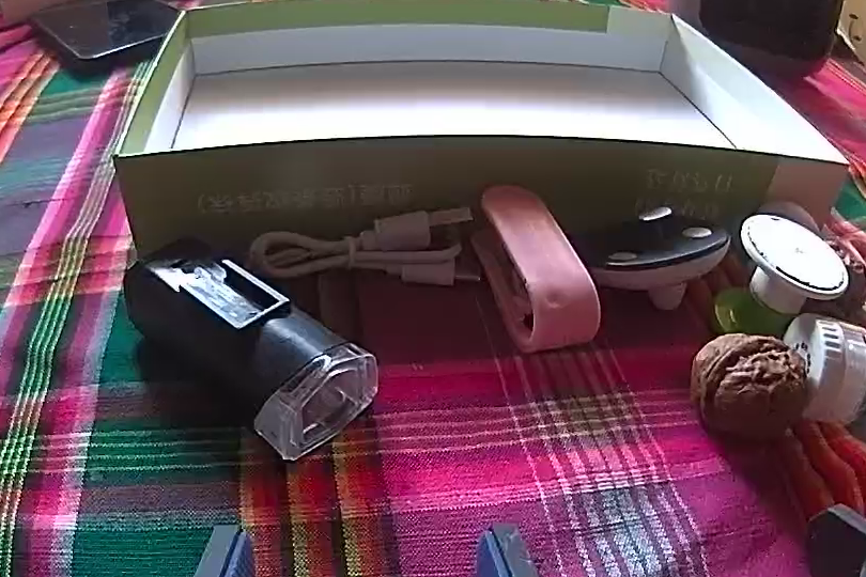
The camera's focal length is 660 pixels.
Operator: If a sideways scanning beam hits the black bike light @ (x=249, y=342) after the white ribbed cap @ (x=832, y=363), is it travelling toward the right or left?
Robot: left
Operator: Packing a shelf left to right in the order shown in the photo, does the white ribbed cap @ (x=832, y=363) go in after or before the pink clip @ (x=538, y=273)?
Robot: after
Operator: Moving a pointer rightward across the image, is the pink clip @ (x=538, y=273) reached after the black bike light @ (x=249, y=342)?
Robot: yes
